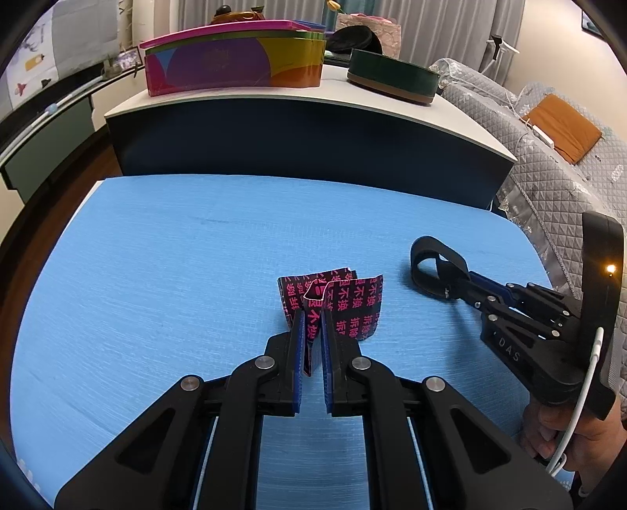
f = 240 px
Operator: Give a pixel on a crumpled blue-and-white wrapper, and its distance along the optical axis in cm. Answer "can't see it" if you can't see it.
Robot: can't see it
Operator: Which has the lower depth value, the blue mat at (176, 275) or pixel (224, 215)? Answer "can't see it" if you can't see it.
Robot: blue mat at (176, 275)
